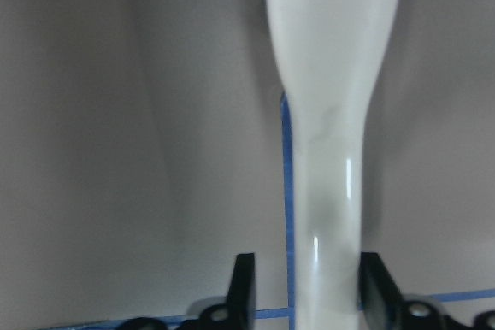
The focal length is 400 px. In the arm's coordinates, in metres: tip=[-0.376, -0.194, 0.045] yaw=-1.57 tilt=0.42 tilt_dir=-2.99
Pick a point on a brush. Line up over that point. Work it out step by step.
Brush: pixel (329, 144)
Spot straight below the gripper: (297, 226)
Gap right in the image ≈ 0.013 m
Gap up in the image ≈ 0.043 m
Image right, in the arm's axes = (cos(yaw), sin(yaw)) = (cos(-1.57), sin(-1.57)) = (0.001, -1.000)
Image up, in the arm's axes = (-sin(yaw), cos(yaw)) = (1.000, 0.001)
Move = gap right · image right + gap up · image up = 0.013 · (0.001, -1.000) + 0.043 · (1.000, 0.001) = (0.043, -0.013) m
Target = tip + move = (-0.376, -0.194) + (0.043, -0.013) = (-0.333, -0.207) m
Distance to move = √(0.043² + (-0.013)²) = 0.045 m
Lined up to begin with (within 0.02 m)? 0.045 ≥ 0.02, so no
